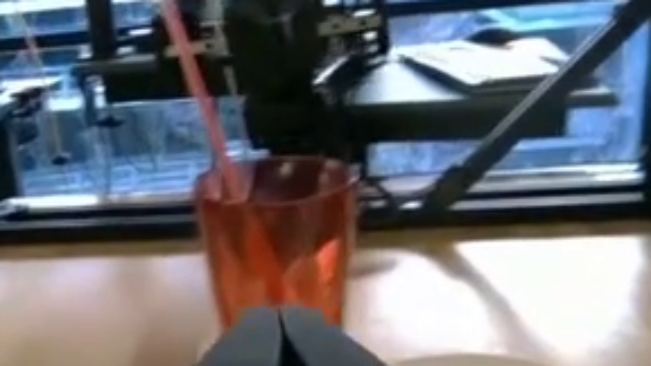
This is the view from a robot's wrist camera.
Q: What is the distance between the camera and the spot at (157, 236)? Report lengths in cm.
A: 77.3 cm
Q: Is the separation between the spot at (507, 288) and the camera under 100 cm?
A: Yep
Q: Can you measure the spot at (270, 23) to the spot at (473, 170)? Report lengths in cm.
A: 30.0 cm
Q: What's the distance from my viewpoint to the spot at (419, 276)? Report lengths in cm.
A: 64.8 cm
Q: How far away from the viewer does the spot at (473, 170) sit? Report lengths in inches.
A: 29.7 in
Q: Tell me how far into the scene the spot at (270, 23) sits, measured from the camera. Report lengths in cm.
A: 54.3 cm
